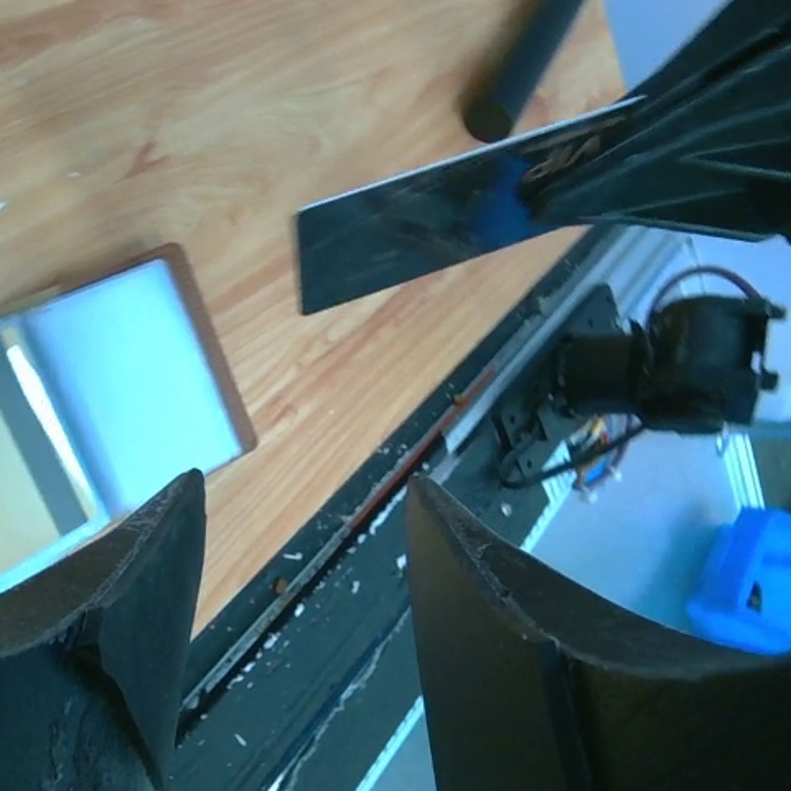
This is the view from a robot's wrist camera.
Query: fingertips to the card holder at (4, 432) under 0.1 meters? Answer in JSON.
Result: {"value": false}
